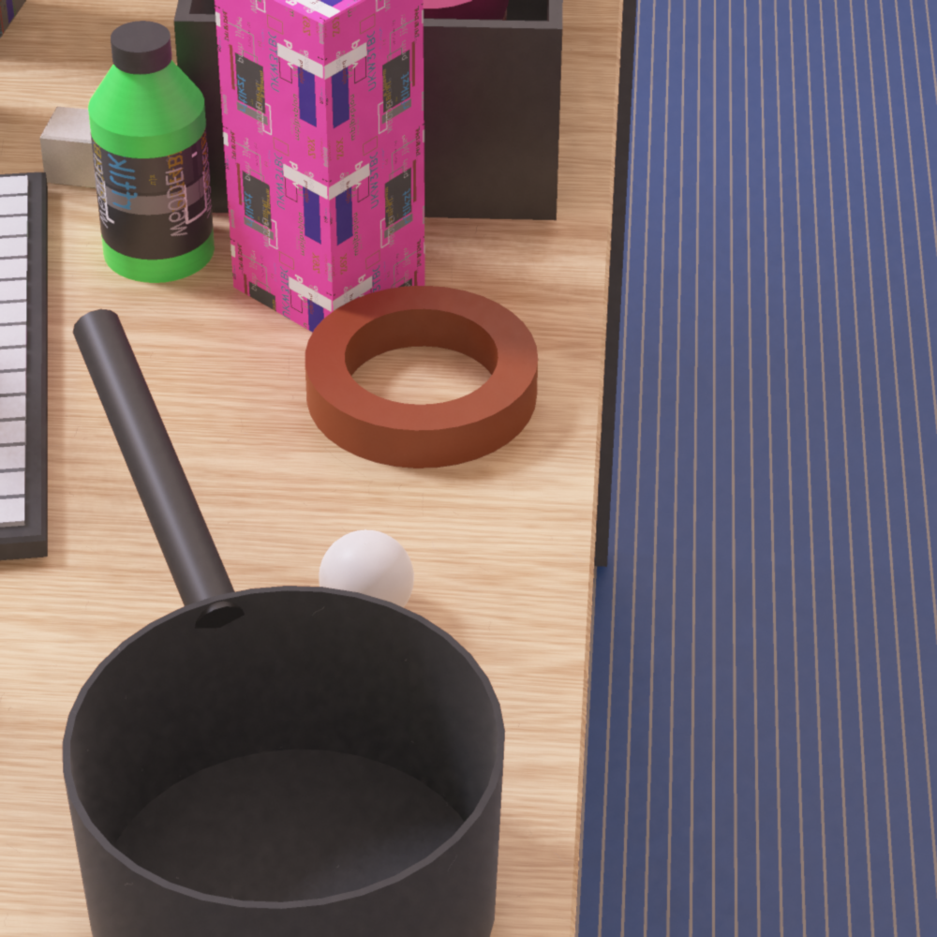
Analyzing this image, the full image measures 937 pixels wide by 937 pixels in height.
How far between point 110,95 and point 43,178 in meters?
0.121

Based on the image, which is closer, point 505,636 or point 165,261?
point 505,636

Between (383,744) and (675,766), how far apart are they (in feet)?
3.734

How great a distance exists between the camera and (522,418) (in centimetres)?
131.3

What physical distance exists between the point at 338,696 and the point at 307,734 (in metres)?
0.028

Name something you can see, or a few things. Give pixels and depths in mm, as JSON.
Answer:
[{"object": "block", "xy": [68, 148], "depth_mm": 1458}]

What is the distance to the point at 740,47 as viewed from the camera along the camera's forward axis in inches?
122.27

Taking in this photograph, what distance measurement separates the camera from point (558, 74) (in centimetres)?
139.2

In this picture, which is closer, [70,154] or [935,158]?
[70,154]

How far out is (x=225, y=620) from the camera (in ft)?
3.591

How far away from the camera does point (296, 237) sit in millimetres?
1343

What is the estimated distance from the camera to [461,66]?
1.391 metres

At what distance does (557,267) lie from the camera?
1.420 metres

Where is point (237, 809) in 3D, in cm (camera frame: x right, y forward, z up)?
(-9.7, 112.3, -14.3)

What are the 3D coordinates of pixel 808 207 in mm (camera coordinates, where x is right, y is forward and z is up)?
(363, 2863, 279)

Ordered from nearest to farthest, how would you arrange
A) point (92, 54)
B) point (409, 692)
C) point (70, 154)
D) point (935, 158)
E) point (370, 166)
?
point (409, 692)
point (370, 166)
point (70, 154)
point (92, 54)
point (935, 158)

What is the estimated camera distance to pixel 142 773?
1113 mm

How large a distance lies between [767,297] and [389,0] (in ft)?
4.946
